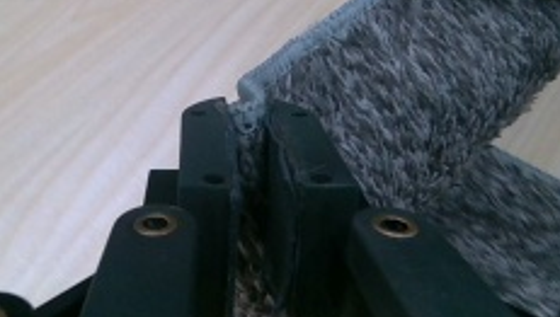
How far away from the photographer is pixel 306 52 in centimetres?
11.4

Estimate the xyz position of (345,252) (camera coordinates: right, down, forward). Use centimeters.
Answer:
(0.9, 1.4, 8.0)

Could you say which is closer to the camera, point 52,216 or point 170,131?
point 52,216

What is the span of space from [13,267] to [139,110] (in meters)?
0.085

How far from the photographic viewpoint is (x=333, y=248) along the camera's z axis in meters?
0.080

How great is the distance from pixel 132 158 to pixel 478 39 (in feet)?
0.467

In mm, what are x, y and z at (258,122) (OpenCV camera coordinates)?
(-4, -7, 101)

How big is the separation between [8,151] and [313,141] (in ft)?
0.576

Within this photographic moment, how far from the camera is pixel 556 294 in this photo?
0.626ft

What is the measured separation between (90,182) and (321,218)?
0.511 ft

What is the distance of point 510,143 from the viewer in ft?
0.778

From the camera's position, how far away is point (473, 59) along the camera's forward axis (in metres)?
0.130

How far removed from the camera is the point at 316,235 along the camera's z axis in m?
0.079

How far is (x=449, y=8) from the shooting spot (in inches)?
5.06

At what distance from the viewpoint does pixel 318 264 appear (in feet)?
0.264

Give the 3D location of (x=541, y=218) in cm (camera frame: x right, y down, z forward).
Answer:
(9.2, 2.1, 20.5)

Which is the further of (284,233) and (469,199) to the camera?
(469,199)

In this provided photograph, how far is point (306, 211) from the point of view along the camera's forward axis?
0.078m

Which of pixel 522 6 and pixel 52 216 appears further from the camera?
pixel 52 216

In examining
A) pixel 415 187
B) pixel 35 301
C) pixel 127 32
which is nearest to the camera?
pixel 415 187

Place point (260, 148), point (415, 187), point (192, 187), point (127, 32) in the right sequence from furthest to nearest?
point (127, 32) → point (415, 187) → point (260, 148) → point (192, 187)

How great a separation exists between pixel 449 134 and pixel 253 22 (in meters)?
0.165

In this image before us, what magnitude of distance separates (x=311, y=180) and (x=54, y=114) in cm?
18.4
